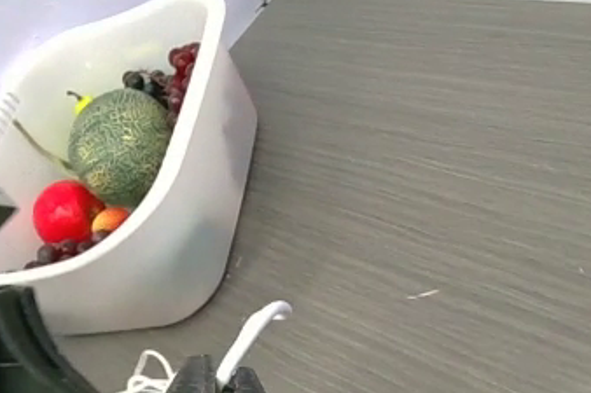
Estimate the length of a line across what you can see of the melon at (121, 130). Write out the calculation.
True size ≈ 11.1 cm
Edge pixels: (99, 197), (135, 91)
Size in the image = sqrt((135 - 99)^2 + (197 - 91)^2) = 112 px
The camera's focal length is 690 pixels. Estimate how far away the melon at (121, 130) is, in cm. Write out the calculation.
Distance from the camera = focal length * true size / size in the image = 690 * 11.1 / 112 = 68.4 cm
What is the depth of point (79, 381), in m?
0.374
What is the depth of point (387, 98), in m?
0.675
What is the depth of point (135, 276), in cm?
55.7
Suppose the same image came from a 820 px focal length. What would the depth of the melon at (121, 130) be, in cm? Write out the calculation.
Distance from the camera = focal length * true size / size in the image = 820 * 11.1 / 112 = 81.3 cm
